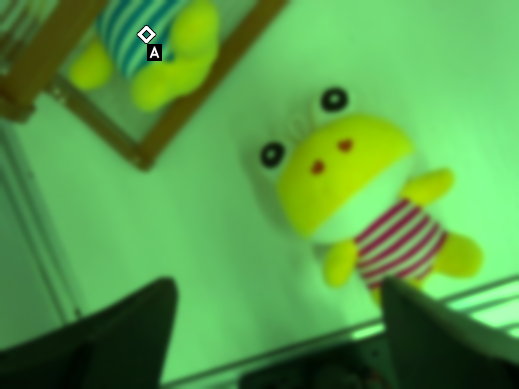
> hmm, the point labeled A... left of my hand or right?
I'm going with left.
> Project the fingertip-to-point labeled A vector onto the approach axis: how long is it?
That'd be 21.7 cm.
